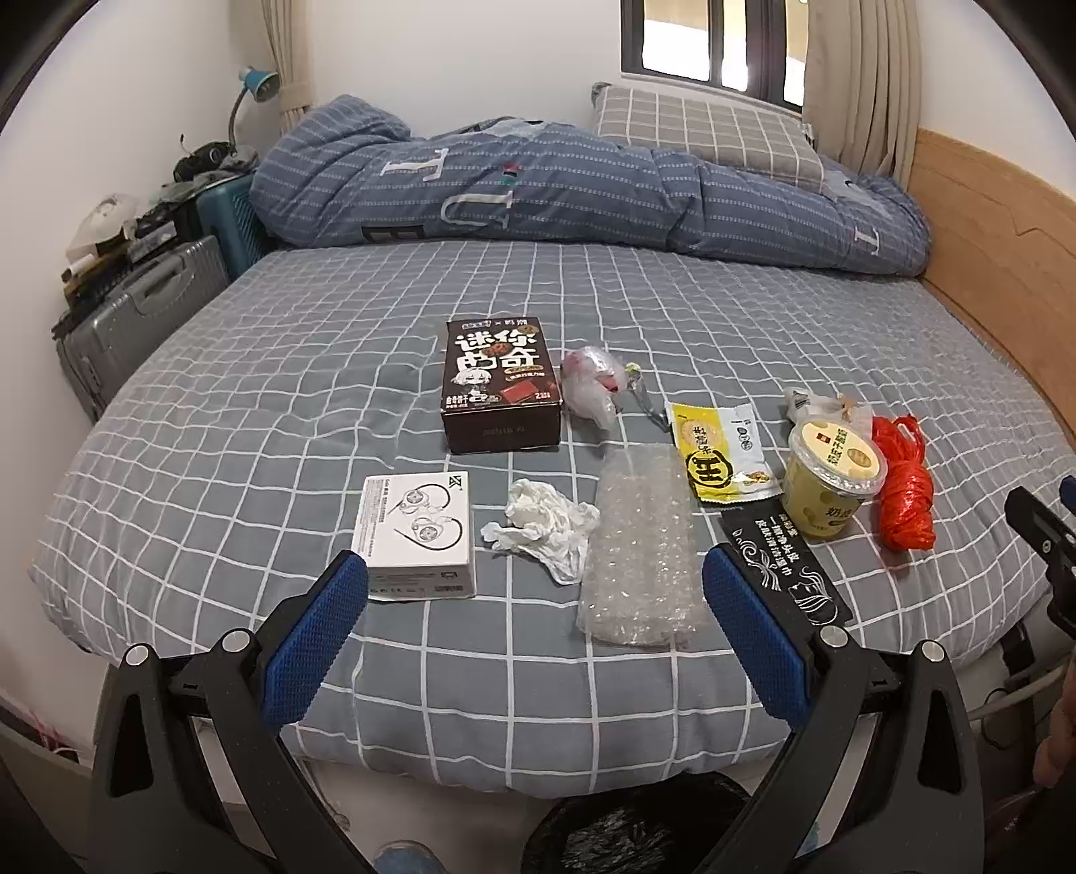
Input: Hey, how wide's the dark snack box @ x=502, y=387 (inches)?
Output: 3.6
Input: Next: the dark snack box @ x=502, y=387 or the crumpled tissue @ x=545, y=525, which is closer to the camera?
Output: crumpled tissue
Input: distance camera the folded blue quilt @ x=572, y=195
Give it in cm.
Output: 70.1
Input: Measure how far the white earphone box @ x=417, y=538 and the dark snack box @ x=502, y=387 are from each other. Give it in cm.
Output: 14.0
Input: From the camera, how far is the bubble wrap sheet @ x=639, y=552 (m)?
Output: 0.229
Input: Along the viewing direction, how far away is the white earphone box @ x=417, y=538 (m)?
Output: 0.220
